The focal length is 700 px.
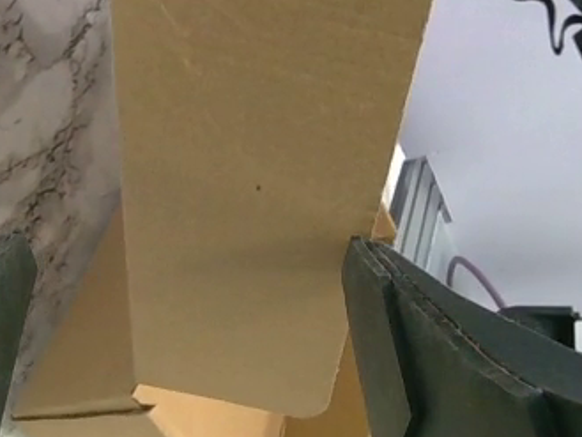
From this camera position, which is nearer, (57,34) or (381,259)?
(381,259)

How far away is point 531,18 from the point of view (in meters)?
0.683

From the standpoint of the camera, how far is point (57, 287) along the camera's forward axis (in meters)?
0.290

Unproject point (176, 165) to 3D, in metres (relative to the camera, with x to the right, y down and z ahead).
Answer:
(-0.023, -0.011, 0.139)

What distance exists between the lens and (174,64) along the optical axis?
0.124 m

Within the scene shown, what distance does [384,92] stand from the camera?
12.5 cm

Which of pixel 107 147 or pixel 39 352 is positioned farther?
pixel 107 147

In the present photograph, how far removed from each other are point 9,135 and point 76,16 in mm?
84

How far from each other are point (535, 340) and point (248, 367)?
97 millimetres

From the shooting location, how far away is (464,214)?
83.8 centimetres

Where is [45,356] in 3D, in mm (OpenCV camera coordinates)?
(-98, 55, 272)

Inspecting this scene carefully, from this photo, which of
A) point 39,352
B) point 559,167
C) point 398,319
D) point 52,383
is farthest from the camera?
point 559,167

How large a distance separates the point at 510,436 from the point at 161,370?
12.6 centimetres

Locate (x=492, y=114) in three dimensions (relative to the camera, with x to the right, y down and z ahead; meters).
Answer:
(0.211, -0.111, 0.752)

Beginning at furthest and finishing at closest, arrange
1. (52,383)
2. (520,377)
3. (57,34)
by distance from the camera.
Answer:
1. (57,34)
2. (52,383)
3. (520,377)

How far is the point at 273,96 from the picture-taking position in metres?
0.127

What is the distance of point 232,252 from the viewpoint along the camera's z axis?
15.4cm

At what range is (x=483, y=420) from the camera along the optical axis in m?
0.081

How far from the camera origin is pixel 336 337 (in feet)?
0.557

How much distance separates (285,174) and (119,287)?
15.3cm

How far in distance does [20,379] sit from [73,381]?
0.120ft

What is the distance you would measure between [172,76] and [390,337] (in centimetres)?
6.0

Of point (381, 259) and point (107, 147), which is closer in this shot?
point (381, 259)
